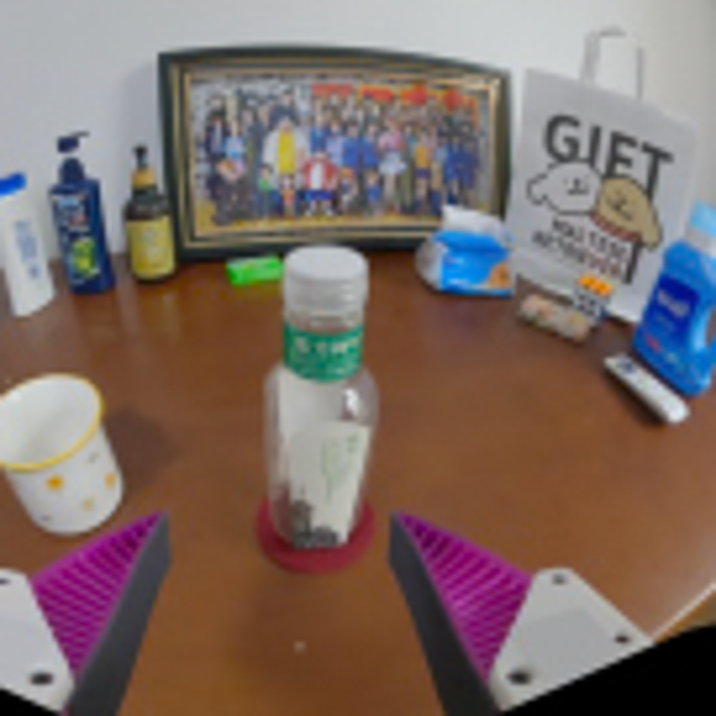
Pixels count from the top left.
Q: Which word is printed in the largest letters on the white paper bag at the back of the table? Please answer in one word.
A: GIFT
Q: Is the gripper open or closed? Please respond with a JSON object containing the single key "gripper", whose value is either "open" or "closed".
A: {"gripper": "open"}
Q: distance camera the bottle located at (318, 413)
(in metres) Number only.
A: 0.233
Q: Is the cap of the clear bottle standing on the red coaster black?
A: No, the cap is white.
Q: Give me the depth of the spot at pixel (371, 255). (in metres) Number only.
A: 0.760
